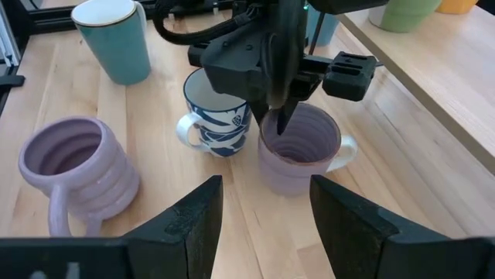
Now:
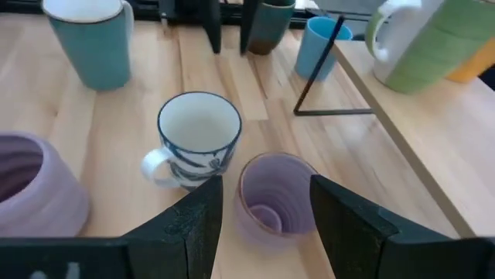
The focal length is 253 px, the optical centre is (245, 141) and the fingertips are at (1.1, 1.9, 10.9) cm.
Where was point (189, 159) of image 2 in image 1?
[215, 118]
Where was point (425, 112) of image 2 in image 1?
[423, 46]
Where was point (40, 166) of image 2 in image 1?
[99, 143]
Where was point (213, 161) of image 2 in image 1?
[236, 118]
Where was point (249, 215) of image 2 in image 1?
[277, 156]
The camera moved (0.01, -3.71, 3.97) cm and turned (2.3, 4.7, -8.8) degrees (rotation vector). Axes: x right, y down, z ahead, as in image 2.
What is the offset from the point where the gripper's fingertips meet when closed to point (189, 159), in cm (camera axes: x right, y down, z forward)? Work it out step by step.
In image 1: (215, 118)
Lens distortion: small
Corrected for the turn = (215, 118) rotated by (-2.3, -4.7, 8.8) degrees = (197, 122)
Parallax in y = 122 − 159 = -37 px
Pixels from centre = 122 − 141 = -19 px
Depth = (focal length × move down − pixels from centre × move ahead) ÷ parallax = (253 × (-3.71) − (-19) × 3.97) ÷ (-37) = (-938.63 − (-75.43)) ÷ (-37) = -863.2 ÷ (-37) = 23.3 cm
Right of the camera = (x − centre x) × depth ÷ focal length = (189 − 245) × 23.3 ÷ 253 = -5.2 cm
Down from the camera = (y − centre y) × depth ÷ focal length = (159 − 141) × 23.3 ÷ 253 = 1.7 cm
Offset = (right, down, depth) − fingertips = (-5.2, 1.7, 23.3) − (1.1, 1.9, 10.9) = (-6.3, -0.2, 12.4) cm
Between the fingers? no
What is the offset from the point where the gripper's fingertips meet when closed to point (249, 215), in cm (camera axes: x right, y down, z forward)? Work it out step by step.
In image 1: (277, 156)
Lens distortion: small
Corrected for the turn = (277, 156) rotated by (-2.3, -4.7, 8.8) degrees = (253, 169)
Parallax in y = 169 − 215 = -46 px
Pixels from centre = 169 − 141 = 28 px
Depth = (focal length × move down − pixels from centre × move ahead) ÷ parallax = (253 × (-3.71) − 28 × 3.97) ÷ (-46) = (-938.63 − 111.16) ÷ (-46) = -1049.79 ÷ (-46) = 22.8 cm
Right of the camera = (x − centre x) × depth ÷ focal length = (249 − 245) × 22.8 ÷ 253 = 0.4 cm
Down from the camera = (y − centre y) × depth ÷ focal length = (215 − 141) × 22.8 ÷ 253 = 6.7 cm
Offset = (right, down, depth) − fingertips = (0.4, 6.7, 22.8) − (1.1, 1.9, 10.9) = (-0.7, 4.8, 11.9) cm
Between the fingers? no
